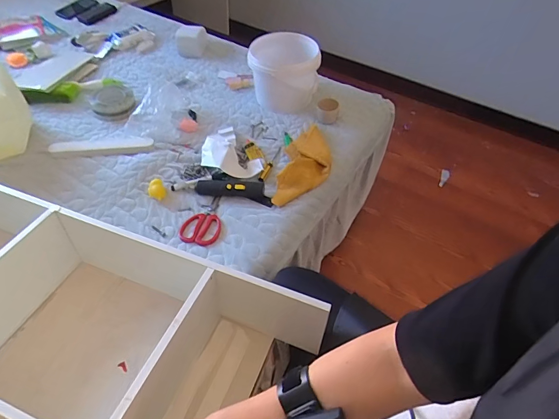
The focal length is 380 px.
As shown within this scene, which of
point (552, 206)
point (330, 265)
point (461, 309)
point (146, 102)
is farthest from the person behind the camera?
point (552, 206)

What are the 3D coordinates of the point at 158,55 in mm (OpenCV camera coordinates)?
(-419, -534, 1308)

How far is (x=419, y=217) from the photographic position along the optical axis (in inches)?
57.80

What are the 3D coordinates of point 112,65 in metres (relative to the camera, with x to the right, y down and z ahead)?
(-0.552, -0.476, 1.249)

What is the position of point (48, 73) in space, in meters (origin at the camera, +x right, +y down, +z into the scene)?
(-0.764, -0.449, 1.251)

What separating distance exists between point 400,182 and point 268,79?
0.796 metres

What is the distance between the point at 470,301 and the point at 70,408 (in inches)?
22.71

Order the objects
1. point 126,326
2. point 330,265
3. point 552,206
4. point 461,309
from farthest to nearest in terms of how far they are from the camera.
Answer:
point 552,206 > point 330,265 > point 126,326 > point 461,309

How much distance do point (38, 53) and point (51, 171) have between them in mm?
599

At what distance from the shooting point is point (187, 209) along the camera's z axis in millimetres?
858

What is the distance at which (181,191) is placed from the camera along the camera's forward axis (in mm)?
895

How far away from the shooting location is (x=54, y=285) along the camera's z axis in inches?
26.57

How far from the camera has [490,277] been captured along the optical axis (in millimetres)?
297

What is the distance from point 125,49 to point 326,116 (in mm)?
791

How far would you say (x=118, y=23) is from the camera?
4.853ft

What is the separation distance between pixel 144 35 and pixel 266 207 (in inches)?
36.27

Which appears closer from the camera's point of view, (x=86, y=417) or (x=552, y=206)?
(x=86, y=417)

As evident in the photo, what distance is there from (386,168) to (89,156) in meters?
1.131

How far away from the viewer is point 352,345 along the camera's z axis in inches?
14.58

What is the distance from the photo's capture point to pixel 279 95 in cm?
110.7

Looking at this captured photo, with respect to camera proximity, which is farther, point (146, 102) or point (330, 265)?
point (330, 265)

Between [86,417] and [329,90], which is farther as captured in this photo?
[329,90]

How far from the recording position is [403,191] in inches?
60.75
